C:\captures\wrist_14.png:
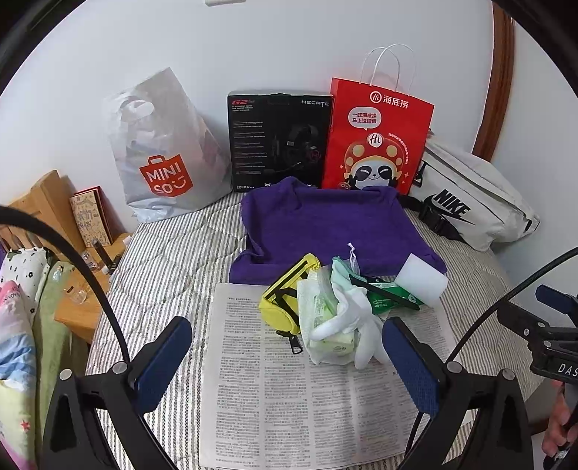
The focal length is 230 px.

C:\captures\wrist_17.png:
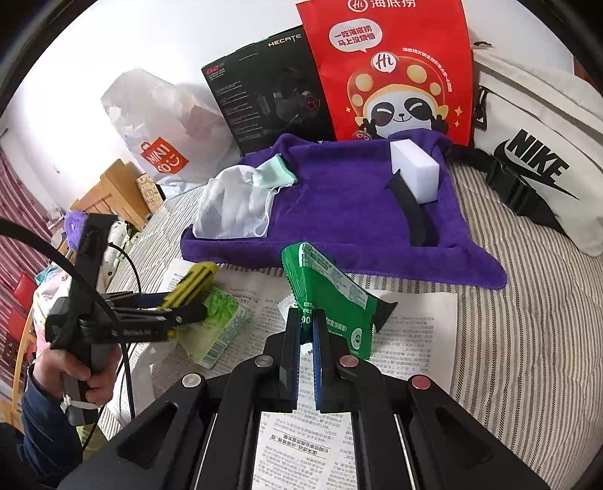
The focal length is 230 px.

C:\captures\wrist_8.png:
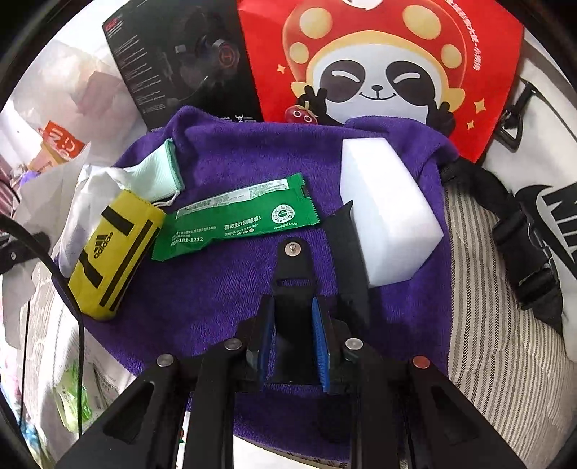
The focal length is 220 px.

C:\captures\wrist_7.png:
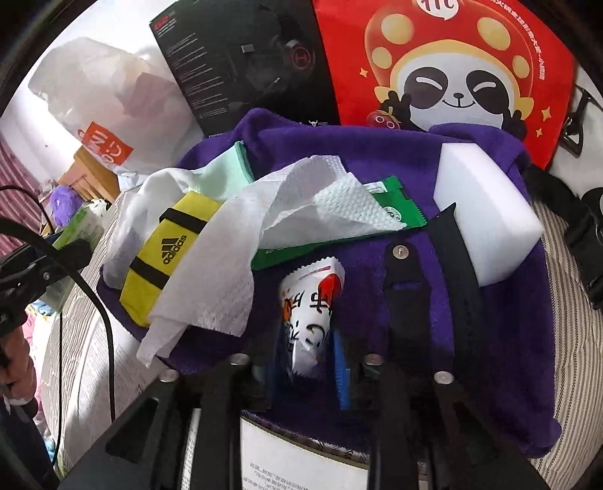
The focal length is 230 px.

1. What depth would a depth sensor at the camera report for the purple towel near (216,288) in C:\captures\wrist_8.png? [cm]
The camera is 14.0 cm from the purple towel near (216,288) in C:\captures\wrist_8.png.
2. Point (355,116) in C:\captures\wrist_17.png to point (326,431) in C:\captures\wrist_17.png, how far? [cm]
Approximately 39.6 cm.
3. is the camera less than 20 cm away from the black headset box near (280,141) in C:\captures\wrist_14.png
no
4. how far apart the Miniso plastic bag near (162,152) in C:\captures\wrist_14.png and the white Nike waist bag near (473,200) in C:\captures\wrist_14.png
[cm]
Just about 64.6 cm.
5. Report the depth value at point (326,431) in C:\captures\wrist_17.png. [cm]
Close to 14.2 cm.
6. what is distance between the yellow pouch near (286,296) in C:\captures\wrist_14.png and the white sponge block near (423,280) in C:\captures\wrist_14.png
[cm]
Close to 21.5 cm.
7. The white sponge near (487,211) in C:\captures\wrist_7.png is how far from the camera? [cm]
8.9 cm, roughly.
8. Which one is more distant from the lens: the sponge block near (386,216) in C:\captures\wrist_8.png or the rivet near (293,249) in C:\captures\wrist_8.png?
The rivet lies farther out.
